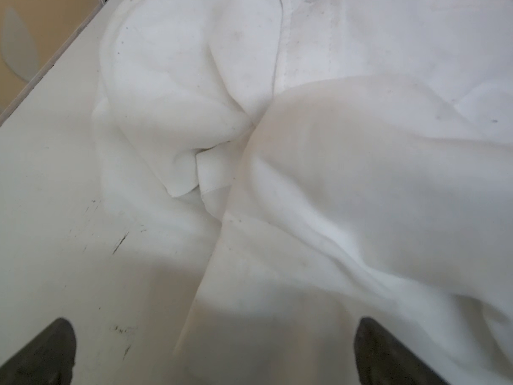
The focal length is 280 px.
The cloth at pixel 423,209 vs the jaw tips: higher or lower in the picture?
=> Higher.
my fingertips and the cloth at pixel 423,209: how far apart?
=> 74 millimeters.
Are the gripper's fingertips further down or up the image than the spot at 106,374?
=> Up.
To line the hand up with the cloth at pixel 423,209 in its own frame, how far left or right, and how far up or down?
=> 61 millimeters to the right and 42 millimeters up.
